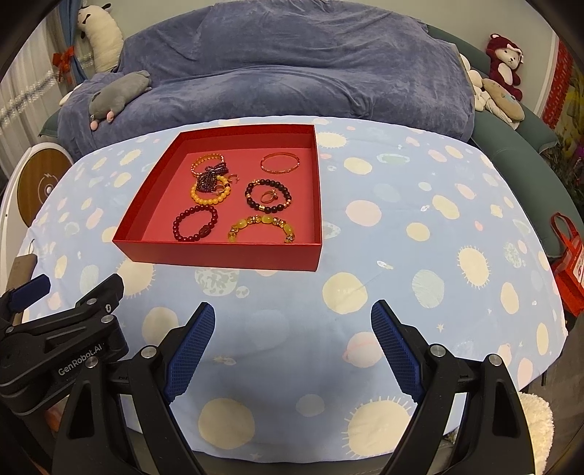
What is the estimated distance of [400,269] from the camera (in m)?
0.238

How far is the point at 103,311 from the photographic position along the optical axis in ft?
0.290

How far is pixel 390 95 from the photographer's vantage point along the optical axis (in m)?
0.744

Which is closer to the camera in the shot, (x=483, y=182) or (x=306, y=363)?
(x=306, y=363)

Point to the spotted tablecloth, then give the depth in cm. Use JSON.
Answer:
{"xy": [420, 234], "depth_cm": 26.6}

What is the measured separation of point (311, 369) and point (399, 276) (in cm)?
13.8

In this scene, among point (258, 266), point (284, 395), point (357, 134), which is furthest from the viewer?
point (357, 134)

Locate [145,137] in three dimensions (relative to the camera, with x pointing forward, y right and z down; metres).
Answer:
(0.446, -0.383, -0.280)

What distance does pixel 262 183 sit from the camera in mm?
313

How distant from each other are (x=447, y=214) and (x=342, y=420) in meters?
0.312

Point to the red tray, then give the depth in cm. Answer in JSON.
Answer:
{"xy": [219, 256], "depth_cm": 22.0}

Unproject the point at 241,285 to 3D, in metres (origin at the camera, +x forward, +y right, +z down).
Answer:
(0.230, -0.054, 0.042)

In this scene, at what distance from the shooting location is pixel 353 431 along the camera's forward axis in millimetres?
146

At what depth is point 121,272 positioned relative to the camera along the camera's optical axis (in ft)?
0.768

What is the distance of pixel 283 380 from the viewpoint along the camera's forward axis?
176 mm

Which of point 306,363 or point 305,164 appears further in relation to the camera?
point 305,164

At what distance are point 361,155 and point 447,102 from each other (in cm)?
93.1

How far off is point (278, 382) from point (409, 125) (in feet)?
3.416

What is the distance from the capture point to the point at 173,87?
0.856 meters
